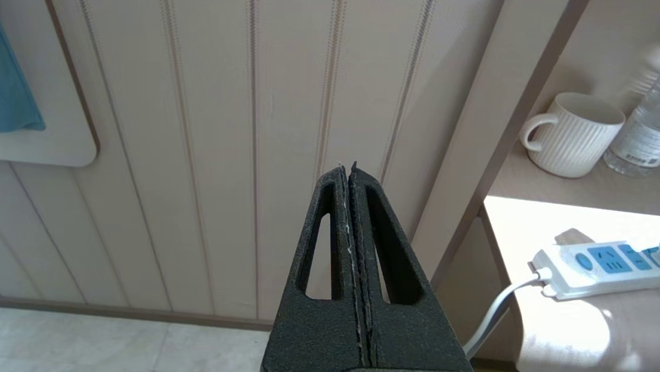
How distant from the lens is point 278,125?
2.154 ft

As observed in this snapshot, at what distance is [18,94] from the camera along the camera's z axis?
0.61 m

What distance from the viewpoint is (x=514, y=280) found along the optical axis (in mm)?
442

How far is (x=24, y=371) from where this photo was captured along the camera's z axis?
1.05 metres

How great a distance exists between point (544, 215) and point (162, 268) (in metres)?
0.88

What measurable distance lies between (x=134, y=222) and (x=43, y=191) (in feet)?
0.66

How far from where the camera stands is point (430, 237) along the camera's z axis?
2.312ft

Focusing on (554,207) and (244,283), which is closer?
(554,207)

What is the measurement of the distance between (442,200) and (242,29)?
1.347 feet

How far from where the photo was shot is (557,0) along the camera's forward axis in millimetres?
362

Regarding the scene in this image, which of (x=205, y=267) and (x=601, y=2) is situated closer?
(x=601, y=2)

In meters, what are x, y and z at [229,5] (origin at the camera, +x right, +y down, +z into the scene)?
(-0.139, -0.250, 0.536)

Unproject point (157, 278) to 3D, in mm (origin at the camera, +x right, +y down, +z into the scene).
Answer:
(-468, 251, 1024)

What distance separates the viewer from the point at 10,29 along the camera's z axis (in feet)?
1.82

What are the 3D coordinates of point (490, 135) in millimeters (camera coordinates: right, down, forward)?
(193, -60, 477)

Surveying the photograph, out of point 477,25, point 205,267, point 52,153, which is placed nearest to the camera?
point 477,25

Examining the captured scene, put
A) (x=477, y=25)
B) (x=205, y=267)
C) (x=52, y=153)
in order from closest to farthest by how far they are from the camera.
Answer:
(x=477, y=25) → (x=52, y=153) → (x=205, y=267)

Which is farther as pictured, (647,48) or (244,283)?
(244,283)

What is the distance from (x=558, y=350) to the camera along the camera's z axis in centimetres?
41.4

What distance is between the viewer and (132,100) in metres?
0.64

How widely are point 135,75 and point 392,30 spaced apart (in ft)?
1.33

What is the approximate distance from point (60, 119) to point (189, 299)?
617mm

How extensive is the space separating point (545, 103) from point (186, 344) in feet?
3.65
